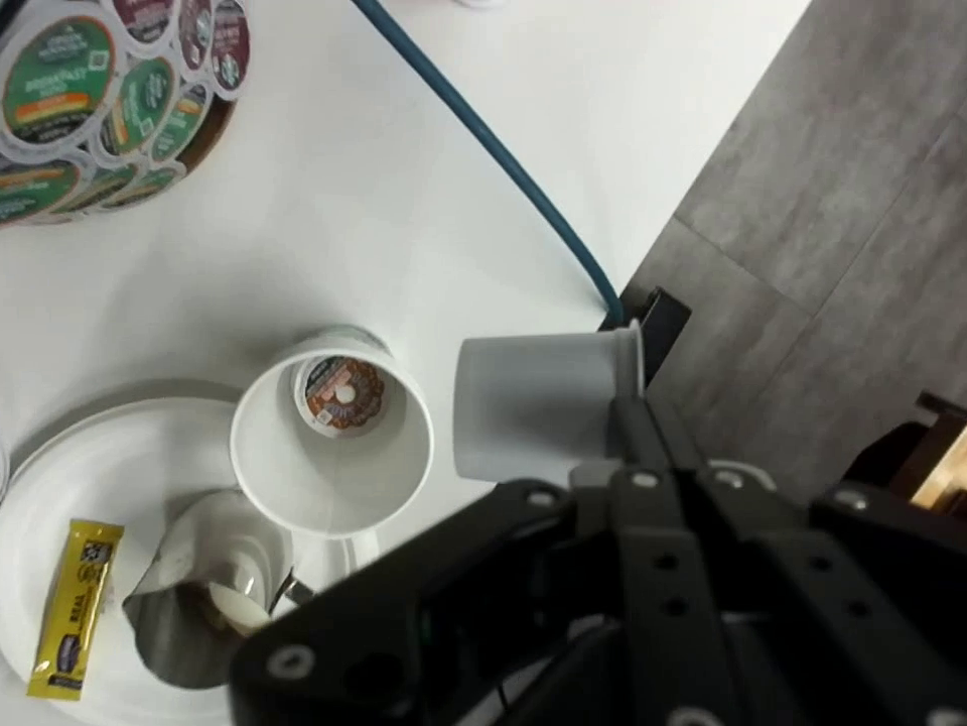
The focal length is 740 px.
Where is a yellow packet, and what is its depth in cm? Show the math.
Location: (56, 679)
Edge pixels: (49, 604), (97, 617)
Span in the image = √((97 − 49)² + (617 − 604)²) = 50 px
Real span ≈ 2.8 cm
Distance = focal length × real span / span in the image = 740 × 2.8 / 50 = 41.4 cm
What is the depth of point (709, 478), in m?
0.13
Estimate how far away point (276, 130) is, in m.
0.41
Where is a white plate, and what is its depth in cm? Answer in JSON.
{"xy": [142, 455], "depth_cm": 44.0}
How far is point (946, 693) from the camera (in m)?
0.07
